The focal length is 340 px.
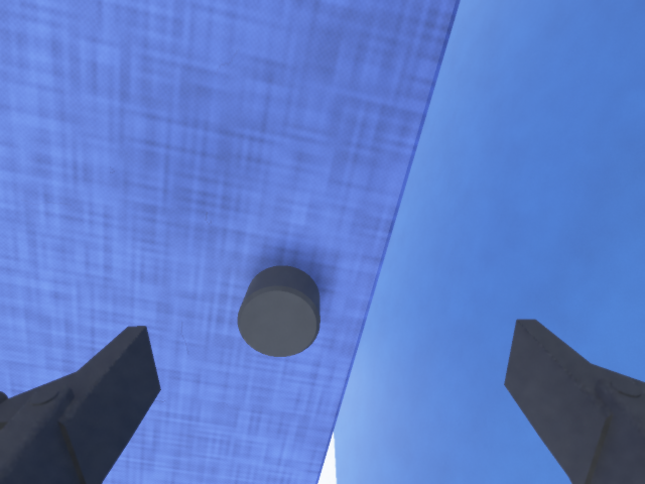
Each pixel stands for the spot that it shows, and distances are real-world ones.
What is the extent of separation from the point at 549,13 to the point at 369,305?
1.141ft

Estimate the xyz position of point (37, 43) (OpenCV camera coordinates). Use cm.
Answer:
(-9.5, -6.6, 11.5)

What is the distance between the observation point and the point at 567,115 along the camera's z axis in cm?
26.9

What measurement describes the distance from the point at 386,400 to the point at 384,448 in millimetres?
65

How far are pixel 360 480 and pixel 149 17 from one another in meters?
0.695

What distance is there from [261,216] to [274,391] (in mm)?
88

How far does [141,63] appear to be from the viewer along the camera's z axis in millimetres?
117

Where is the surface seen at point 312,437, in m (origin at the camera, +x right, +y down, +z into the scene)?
(-0.005, 0.100, 0.176)

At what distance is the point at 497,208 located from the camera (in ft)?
1.117

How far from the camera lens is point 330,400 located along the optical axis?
0.551ft

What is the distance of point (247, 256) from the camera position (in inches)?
5.58

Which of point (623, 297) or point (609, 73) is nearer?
point (623, 297)

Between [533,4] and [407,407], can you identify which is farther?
[407,407]

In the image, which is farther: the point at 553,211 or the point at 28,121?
the point at 553,211

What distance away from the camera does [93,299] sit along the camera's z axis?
0.484 feet

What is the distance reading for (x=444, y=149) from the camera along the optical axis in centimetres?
50.3

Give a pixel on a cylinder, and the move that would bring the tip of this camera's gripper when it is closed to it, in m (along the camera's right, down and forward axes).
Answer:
(280, 312), offset (-0.018, -0.007, 0.028)

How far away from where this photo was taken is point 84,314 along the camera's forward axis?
0.150 meters
